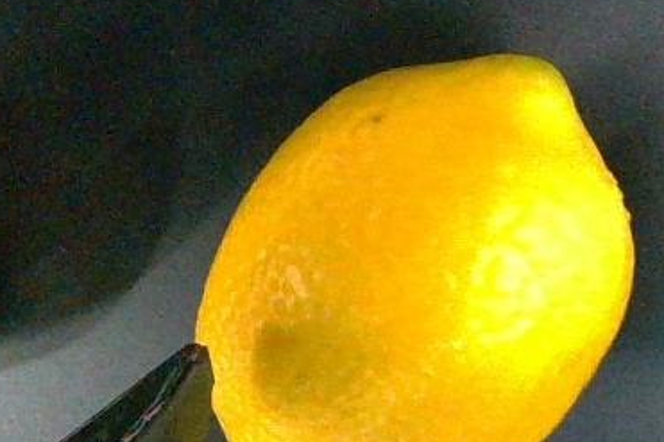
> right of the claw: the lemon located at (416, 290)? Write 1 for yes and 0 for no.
0
